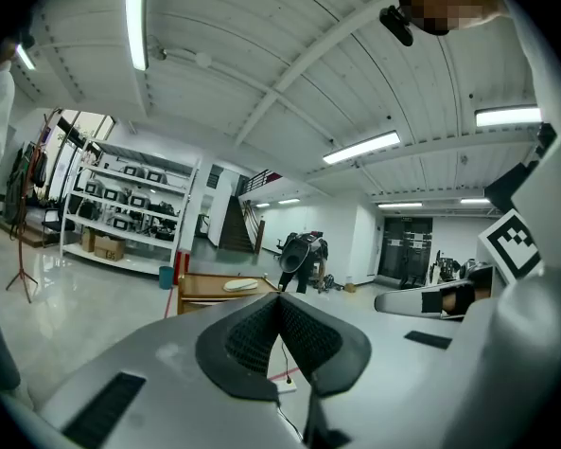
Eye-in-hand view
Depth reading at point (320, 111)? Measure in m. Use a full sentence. The image puts point (320, 111) at a depth of 1.67 m.
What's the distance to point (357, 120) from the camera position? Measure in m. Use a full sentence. The camera depth at point (357, 120) is 1.64 m.
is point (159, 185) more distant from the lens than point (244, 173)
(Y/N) N
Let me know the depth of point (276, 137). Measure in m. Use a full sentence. The camera sees point (276, 137) at a depth of 2.47 m.
